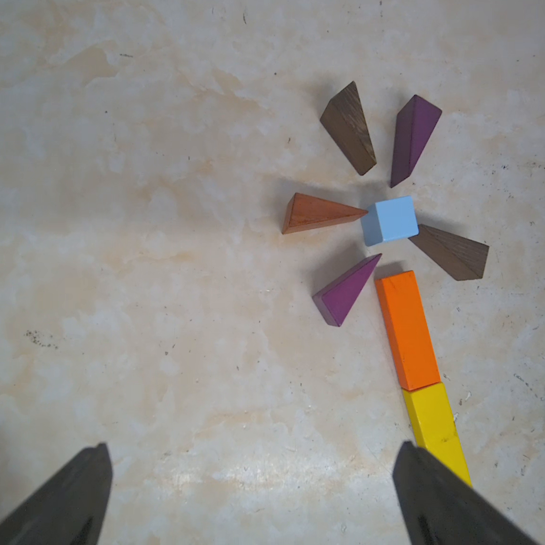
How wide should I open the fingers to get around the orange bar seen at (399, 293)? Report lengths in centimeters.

roughly 3.2 centimeters

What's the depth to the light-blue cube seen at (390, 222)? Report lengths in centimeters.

roughly 24.6 centimeters

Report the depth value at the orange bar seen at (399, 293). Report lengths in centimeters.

roughly 26.1 centimeters

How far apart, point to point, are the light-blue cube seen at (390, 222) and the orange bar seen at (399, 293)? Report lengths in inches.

roughly 2.2 inches

